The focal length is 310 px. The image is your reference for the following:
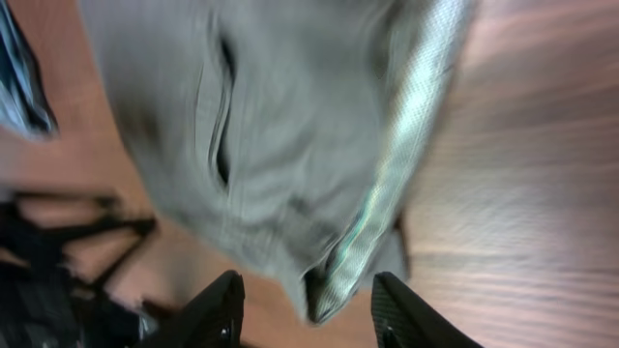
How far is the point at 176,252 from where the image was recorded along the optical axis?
0.415m

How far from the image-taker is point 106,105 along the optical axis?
35.4 cm

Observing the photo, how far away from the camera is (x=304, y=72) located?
0.199 meters

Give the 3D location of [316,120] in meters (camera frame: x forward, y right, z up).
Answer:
(0.210, 0.007, 0.035)

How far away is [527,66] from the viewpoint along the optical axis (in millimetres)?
139

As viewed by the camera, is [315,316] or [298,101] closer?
[298,101]

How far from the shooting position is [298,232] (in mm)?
259

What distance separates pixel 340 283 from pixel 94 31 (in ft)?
1.075

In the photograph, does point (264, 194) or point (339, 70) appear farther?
point (264, 194)

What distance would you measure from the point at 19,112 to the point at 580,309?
603 millimetres

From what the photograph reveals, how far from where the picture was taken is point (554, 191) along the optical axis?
153mm

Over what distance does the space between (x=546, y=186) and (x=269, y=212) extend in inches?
7.60

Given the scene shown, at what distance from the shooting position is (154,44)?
265 mm

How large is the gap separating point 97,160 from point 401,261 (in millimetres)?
426

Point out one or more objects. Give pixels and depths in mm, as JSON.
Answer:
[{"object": "slit pocket", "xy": [221, 126], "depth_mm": 259}]

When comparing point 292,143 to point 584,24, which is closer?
point 584,24

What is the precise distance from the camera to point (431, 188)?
7.35 inches

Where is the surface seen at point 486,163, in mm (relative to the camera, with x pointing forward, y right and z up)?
(164, 95, 5)
